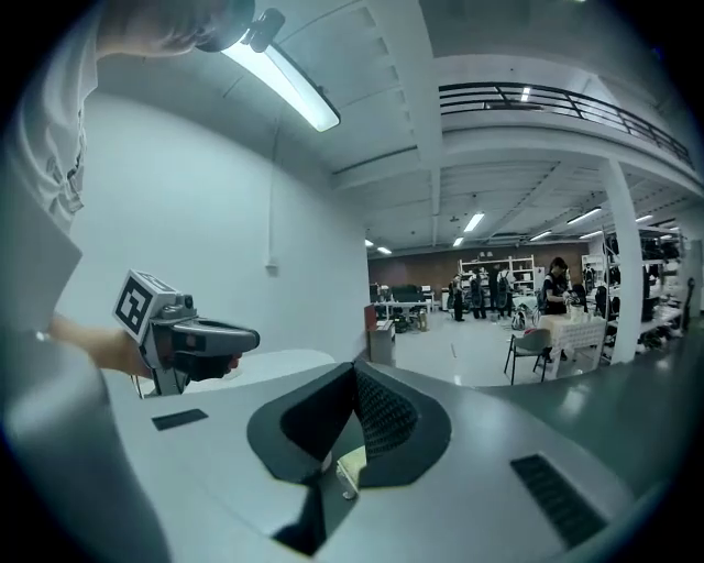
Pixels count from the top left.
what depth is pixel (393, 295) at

4891 mm.

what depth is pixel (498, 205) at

2997 mm.

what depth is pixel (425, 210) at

3544 mm.

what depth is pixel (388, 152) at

1742 mm.

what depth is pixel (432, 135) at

1200 mm.

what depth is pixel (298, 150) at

1463 mm.

